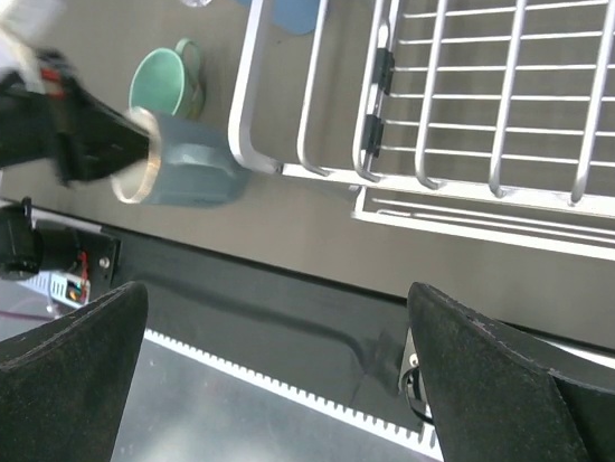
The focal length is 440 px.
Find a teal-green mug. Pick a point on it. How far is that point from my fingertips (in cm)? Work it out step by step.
Where the fingertips would meet: at (276, 289), depth ≈ 14.9 cm
Teal-green mug: at (167, 86), depth ≈ 55.1 cm
Ahead = object depth - fingertip depth = 55.1 - 14.9 = 40.2 cm
Right of the fingertips ≈ -14.8 cm
Down from the fingertips ≈ -20.0 cm
Total distance = √(ahead² + right² + down²) = √(40.2² + (-14.8)² + (-20.0)²) = 47.3 cm
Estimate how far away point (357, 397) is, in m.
0.43
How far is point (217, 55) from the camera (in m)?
0.54
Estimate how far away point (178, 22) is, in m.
0.58
